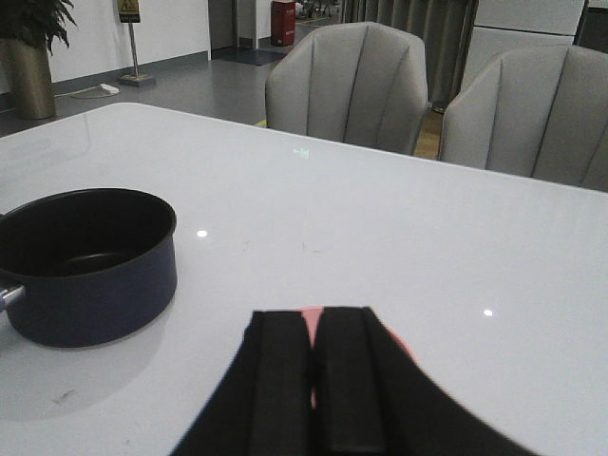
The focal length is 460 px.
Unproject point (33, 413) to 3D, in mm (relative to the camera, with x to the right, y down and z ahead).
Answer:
(-210, 150, 360)

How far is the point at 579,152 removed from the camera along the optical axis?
105.3 centimetres

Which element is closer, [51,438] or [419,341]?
[51,438]

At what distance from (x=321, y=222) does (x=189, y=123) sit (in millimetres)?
487

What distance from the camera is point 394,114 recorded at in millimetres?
1200

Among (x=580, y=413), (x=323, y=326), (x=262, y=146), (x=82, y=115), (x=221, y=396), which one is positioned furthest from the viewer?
(x=82, y=115)

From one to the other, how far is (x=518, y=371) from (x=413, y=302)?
0.383ft

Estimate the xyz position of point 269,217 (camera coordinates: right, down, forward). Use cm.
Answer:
(-5.4, -0.2, 64.4)

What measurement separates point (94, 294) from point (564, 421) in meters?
0.393

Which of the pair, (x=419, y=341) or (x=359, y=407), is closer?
(x=359, y=407)

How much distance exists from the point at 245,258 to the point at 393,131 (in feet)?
2.526

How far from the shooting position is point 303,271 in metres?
0.534

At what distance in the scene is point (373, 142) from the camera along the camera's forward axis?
127.3 centimetres

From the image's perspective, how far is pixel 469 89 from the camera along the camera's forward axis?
3.600 feet

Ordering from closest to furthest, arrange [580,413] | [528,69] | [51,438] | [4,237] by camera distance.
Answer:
[51,438], [580,413], [4,237], [528,69]

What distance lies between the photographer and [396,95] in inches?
46.92

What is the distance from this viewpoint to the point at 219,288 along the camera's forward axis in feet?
1.640

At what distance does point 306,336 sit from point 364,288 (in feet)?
1.367

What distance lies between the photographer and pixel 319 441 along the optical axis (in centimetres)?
8.4

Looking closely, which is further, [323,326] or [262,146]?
[262,146]

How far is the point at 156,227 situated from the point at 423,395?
46.4cm

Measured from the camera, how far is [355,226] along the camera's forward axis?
0.628m

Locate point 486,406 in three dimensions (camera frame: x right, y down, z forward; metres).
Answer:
(0.145, 0.152, 0.381)
